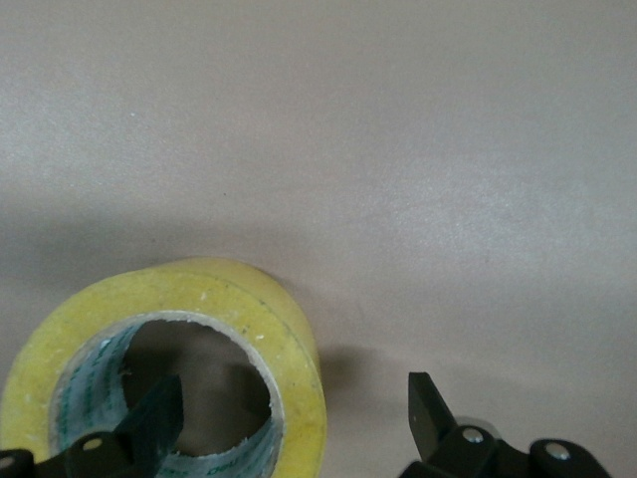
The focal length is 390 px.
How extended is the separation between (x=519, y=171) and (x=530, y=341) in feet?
0.256

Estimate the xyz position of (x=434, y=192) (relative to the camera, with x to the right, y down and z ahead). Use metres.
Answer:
(0.051, -0.021, 0.173)

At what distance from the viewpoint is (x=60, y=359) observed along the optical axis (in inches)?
4.84

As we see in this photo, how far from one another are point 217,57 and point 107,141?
6.0 cm

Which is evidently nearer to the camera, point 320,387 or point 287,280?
point 320,387

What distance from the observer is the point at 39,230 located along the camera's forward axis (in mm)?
166

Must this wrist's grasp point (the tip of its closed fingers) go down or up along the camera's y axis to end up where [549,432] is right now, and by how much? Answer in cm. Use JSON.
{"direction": "down", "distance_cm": 3.0}

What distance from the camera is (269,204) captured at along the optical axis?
0.558 feet

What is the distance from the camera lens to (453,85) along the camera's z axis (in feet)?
0.561

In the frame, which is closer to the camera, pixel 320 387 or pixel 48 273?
pixel 320 387

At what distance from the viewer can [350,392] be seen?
17.4 centimetres

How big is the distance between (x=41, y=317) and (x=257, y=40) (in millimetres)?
154

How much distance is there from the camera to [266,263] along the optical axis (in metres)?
0.171

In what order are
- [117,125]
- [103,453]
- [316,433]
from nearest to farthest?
[103,453] → [316,433] → [117,125]

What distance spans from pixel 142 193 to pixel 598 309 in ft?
0.700

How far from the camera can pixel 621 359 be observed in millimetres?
178

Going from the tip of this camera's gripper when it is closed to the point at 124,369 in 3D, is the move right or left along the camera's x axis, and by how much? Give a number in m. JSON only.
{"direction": "left", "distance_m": 0.076}

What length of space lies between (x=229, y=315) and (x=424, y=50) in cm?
14.0

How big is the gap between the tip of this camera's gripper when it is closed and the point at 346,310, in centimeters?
3.7

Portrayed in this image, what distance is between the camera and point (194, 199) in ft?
0.553

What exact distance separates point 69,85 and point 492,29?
18.8 cm

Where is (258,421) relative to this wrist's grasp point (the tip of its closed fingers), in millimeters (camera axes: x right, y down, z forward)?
(-18, 22, 10)

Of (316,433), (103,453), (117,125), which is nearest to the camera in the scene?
(103,453)

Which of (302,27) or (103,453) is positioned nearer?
(103,453)

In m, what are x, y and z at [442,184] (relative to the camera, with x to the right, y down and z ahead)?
(0.054, -0.025, 0.173)

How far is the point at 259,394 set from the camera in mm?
173

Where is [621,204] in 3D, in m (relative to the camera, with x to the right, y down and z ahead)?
(0.138, -0.017, 0.176)
